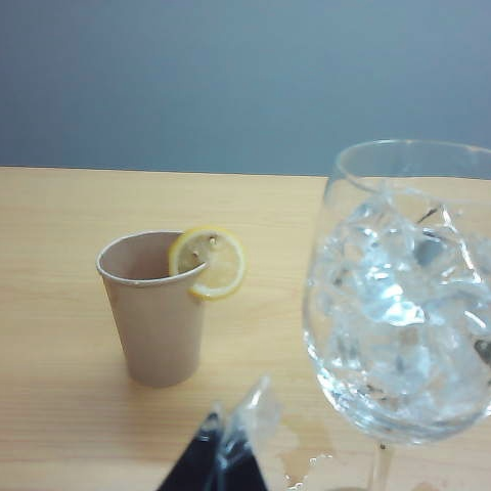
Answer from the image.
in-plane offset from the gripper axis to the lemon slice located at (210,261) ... left 3.0 centimeters, down 7.5 centimeters
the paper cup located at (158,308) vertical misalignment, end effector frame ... down 9.5 centimeters
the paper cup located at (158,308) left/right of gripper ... left
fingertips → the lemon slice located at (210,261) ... 21.0 centimeters
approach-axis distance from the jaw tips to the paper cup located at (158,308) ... 17.0 centimeters
